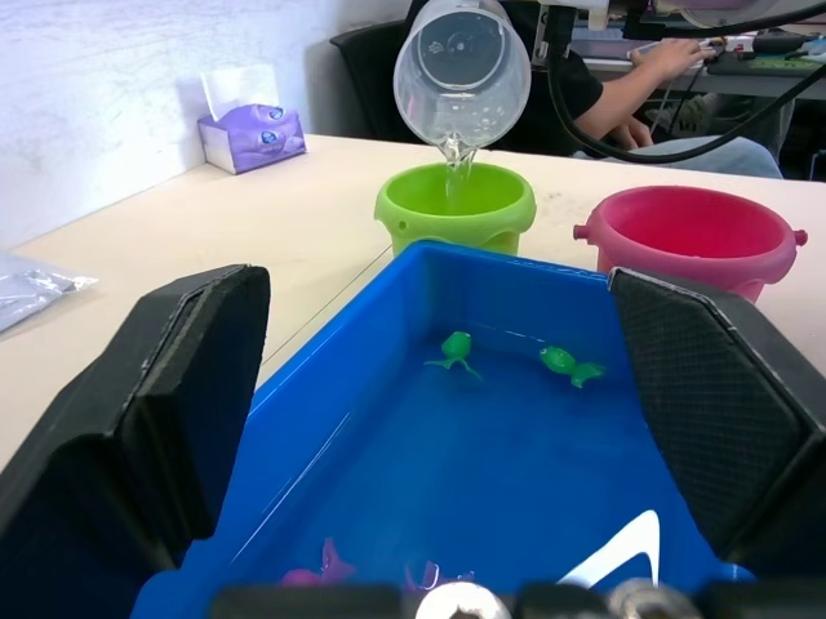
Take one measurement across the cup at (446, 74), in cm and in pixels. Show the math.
Real size: about 9.8 cm
Endpoints: (394, 74), (529, 74)
Size in pixels = 529 - 394 = 135 px
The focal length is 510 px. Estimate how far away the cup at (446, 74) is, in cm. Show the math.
Distance = focal length * real size / size in pixels = 510 * 9.8 / 135 = 37.0 cm
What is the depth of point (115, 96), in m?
0.667
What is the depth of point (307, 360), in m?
0.254
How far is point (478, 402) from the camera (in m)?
0.310
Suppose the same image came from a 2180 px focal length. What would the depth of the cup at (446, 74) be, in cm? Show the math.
Distance = focal length * real size / size in pixels = 2180 * 9.8 / 135 = 158.3 cm
